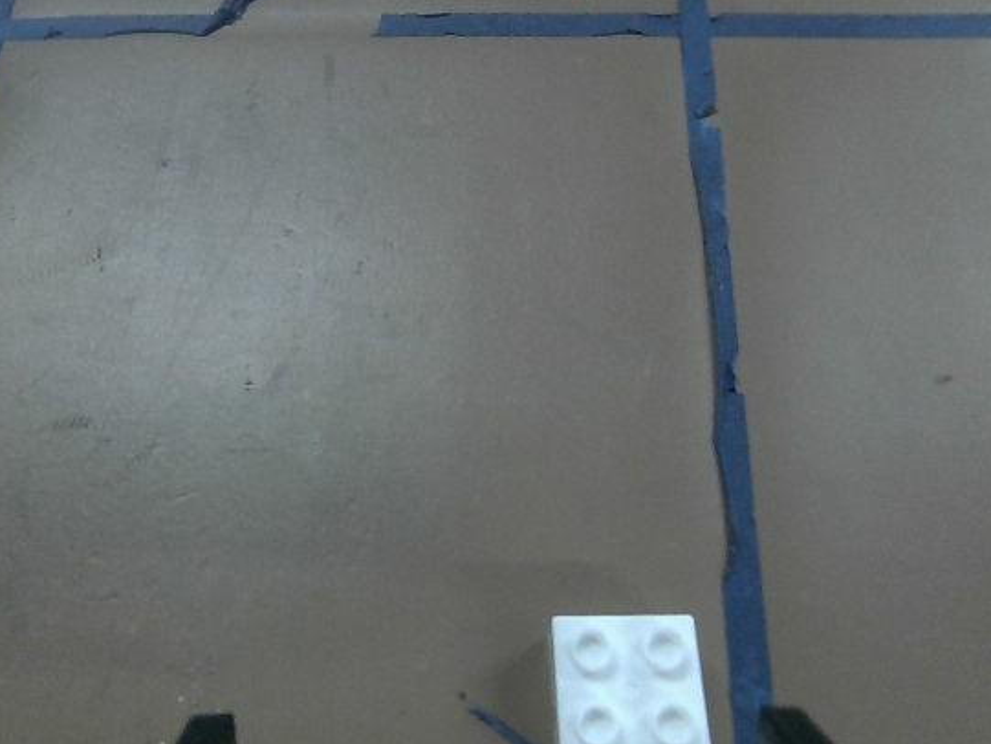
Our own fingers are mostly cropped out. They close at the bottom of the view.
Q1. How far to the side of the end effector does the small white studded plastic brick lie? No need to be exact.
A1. 3 centimetres to the right

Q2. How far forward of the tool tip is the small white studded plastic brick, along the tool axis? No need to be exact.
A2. 2 centimetres

